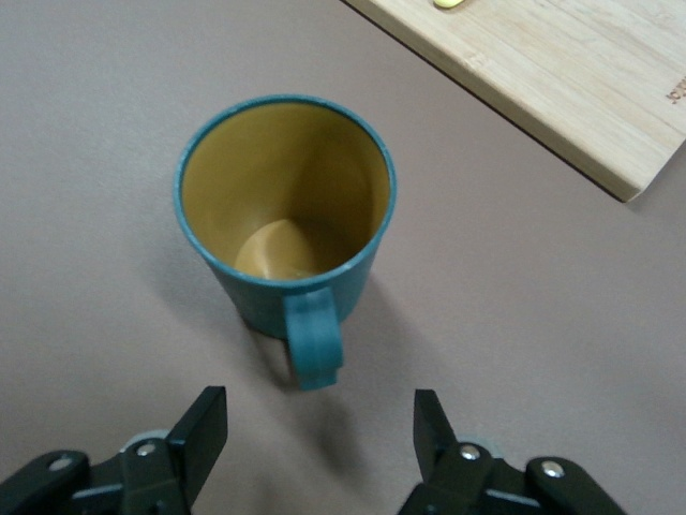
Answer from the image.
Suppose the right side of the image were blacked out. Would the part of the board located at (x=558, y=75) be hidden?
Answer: yes
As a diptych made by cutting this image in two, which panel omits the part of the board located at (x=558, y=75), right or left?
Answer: left
